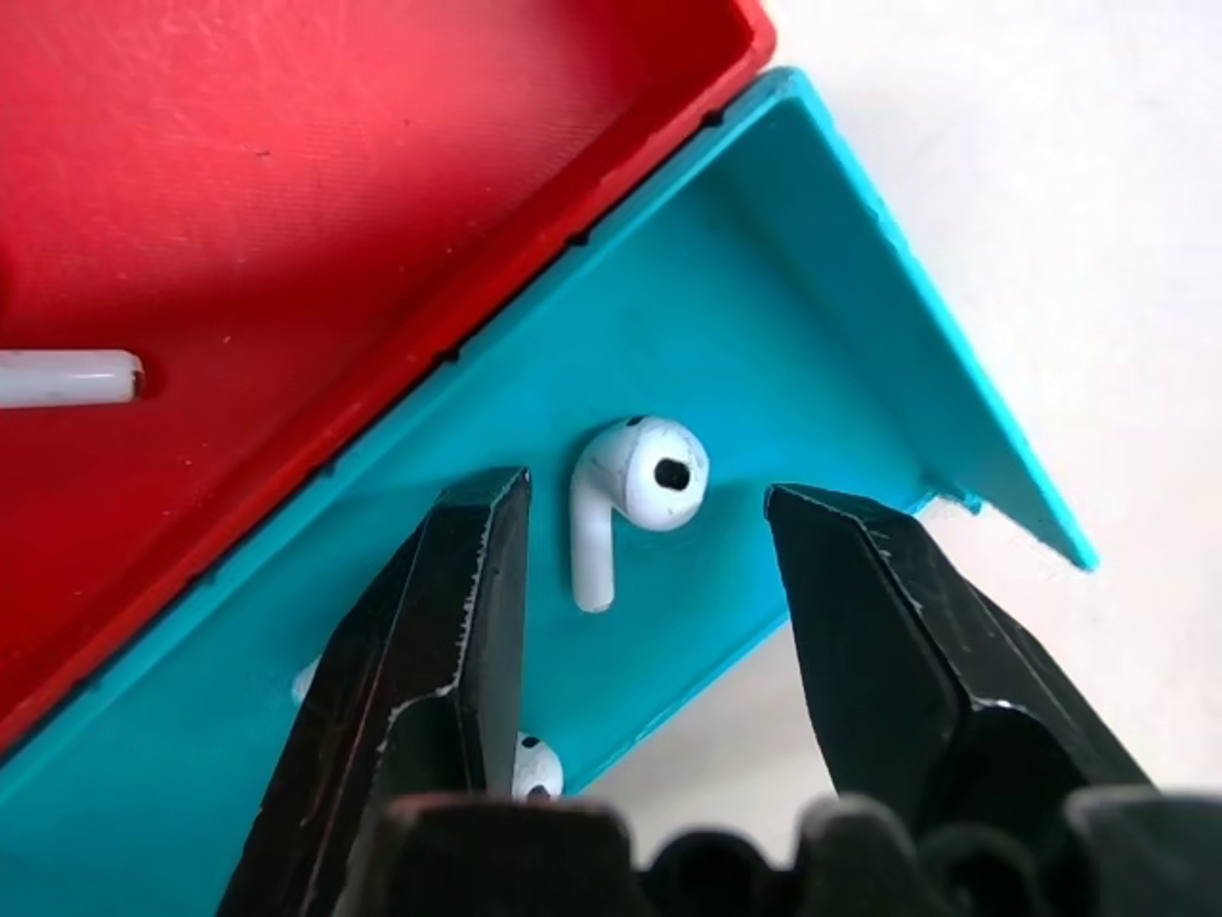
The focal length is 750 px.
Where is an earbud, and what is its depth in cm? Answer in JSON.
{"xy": [631, 493], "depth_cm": 9.5}
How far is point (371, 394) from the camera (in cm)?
6.9
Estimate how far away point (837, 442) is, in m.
0.11
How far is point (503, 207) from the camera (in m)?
0.09
